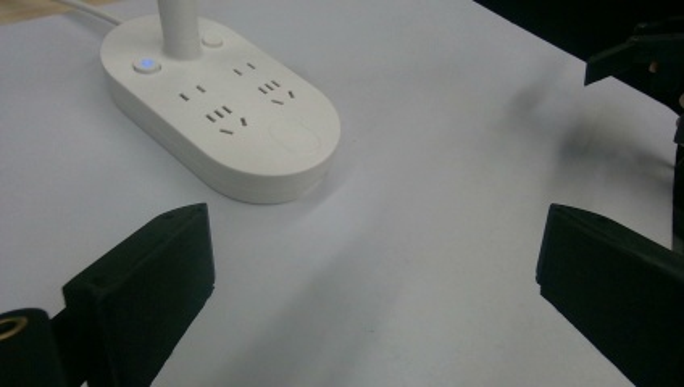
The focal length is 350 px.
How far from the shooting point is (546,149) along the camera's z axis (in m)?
0.336

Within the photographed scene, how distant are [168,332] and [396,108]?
0.278 metres

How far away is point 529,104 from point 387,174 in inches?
8.65

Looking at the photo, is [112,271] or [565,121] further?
[565,121]

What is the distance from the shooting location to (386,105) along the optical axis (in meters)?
0.313

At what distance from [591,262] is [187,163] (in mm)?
209

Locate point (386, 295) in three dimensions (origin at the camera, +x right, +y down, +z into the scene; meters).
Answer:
(0.026, 0.060, 0.207)

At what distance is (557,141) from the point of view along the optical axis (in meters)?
0.350

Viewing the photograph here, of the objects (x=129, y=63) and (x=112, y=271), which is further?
(x=129, y=63)

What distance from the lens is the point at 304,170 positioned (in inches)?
8.17

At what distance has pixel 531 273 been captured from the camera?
0.243 m

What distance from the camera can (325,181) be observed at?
24.6 centimetres

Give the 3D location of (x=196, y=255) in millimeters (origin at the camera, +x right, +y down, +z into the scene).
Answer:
(-33, 14, 80)

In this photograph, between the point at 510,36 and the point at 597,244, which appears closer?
the point at 597,244

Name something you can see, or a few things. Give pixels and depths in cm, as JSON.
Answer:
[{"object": "strip", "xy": [221, 113], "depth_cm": 21.6}]

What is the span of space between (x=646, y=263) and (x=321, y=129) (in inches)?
7.45

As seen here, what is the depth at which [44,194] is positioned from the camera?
191mm

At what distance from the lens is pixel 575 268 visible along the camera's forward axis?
0.255 ft
